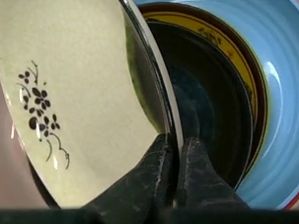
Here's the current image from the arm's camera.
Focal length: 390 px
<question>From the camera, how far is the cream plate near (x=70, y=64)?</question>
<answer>~7.4 in</answer>
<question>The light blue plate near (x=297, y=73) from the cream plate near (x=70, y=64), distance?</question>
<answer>~5.9 in</answer>
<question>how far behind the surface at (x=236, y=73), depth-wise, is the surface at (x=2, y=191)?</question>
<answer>~3.9 in</answer>
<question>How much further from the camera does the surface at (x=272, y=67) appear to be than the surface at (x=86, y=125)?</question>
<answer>~2.6 in</answer>
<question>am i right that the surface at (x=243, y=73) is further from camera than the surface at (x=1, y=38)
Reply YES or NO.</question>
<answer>YES</answer>
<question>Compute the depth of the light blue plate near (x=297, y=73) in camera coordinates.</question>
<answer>~9.9 in</answer>
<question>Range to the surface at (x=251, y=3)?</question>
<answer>~10.4 in</answer>
